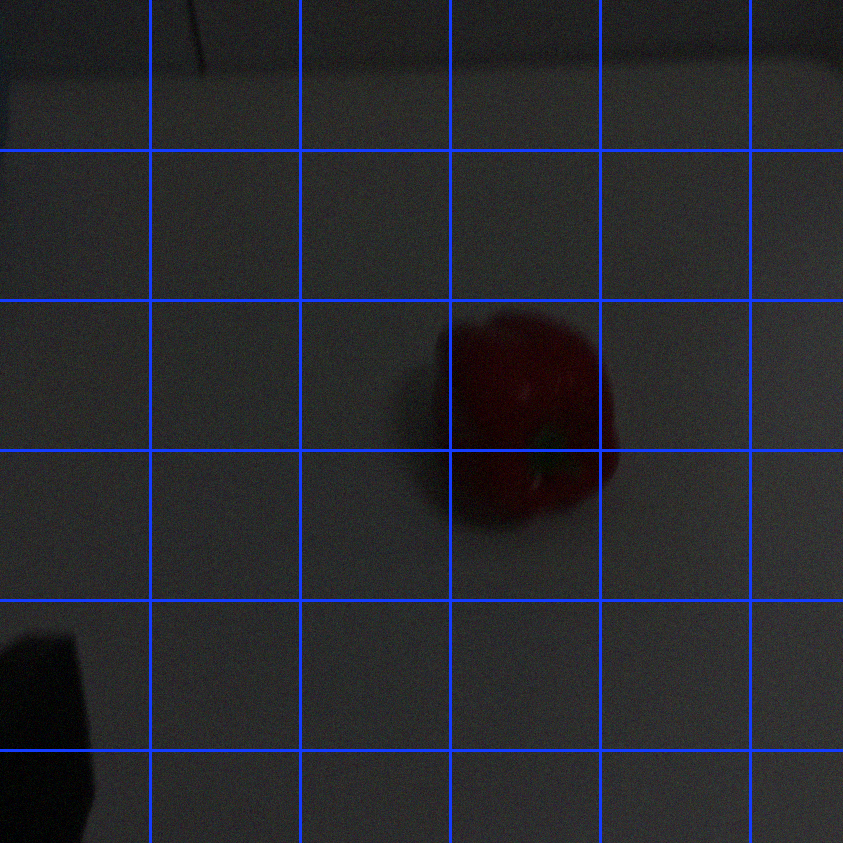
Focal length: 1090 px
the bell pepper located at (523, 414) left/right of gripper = right
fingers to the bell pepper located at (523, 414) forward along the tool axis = 29.2 centimeters
